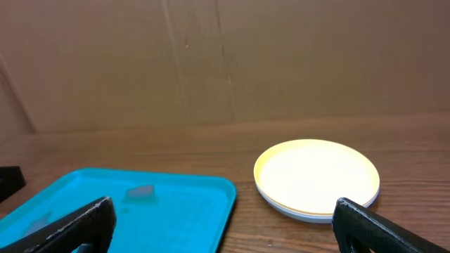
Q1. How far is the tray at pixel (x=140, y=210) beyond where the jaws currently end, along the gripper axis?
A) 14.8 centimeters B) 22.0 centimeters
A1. B

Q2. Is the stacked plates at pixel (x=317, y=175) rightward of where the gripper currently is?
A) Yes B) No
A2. A

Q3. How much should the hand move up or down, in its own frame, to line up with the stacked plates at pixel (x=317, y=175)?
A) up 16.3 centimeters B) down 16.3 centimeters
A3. B

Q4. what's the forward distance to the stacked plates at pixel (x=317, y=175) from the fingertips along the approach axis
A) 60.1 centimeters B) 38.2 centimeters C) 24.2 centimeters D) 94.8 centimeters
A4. C

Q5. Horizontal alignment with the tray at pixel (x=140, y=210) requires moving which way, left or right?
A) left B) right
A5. A

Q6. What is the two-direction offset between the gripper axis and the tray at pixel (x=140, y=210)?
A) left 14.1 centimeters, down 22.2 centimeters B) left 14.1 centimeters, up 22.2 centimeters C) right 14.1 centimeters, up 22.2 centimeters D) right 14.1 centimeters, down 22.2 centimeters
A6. A

